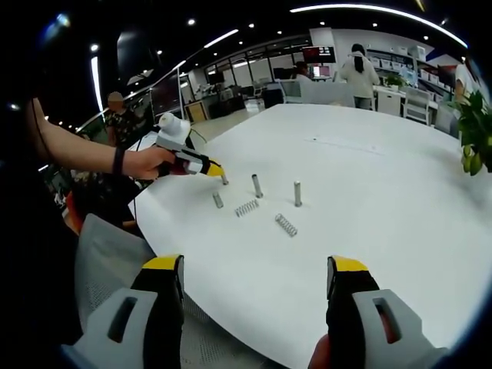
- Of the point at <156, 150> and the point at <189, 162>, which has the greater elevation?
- the point at <156, 150>
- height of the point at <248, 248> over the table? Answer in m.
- 0.000 metres
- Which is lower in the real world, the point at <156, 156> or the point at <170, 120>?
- the point at <156, 156>
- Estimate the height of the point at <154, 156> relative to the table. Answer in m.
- 0.164 metres
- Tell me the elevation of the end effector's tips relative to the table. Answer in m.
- 0.120 metres
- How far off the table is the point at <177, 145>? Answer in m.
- 0.161 metres
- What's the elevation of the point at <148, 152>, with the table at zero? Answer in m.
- 0.176 metres
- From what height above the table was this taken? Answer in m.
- 0.244 metres
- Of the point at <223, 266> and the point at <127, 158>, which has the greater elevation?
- the point at <127, 158>
